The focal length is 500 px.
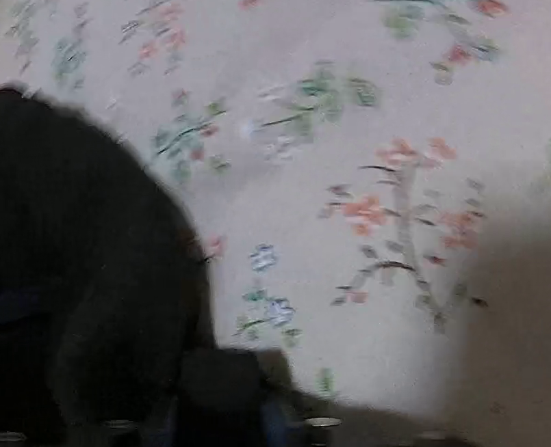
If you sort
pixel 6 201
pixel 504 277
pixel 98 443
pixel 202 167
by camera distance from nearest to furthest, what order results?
1. pixel 98 443
2. pixel 504 277
3. pixel 202 167
4. pixel 6 201

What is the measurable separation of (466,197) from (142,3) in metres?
0.173

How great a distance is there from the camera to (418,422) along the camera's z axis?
0.125 m

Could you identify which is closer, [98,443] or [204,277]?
[98,443]

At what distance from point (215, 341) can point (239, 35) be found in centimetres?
11.2

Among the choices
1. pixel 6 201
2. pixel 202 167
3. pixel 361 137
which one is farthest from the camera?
pixel 6 201

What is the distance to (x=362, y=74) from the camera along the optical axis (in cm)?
15.0

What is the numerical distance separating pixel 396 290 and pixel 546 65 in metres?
0.074

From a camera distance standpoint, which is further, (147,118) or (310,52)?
(147,118)

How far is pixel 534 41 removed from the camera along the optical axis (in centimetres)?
12.0

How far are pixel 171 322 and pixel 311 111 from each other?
8.3 cm

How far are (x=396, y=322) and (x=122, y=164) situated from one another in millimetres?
124

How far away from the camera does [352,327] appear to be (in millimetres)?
143

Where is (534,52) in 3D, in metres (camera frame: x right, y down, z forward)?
(0.070, -0.047, 0.120)

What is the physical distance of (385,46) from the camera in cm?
14.6

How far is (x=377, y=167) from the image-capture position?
5.69 inches

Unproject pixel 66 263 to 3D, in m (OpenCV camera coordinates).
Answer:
(-0.092, 0.017, 0.213)

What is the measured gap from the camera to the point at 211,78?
0.188m

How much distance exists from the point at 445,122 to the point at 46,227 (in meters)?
0.178

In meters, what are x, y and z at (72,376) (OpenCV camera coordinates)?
(-0.070, 0.053, 0.162)

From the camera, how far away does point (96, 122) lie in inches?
9.03

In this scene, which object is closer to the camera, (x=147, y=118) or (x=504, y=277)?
(x=504, y=277)

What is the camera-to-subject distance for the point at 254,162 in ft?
0.565
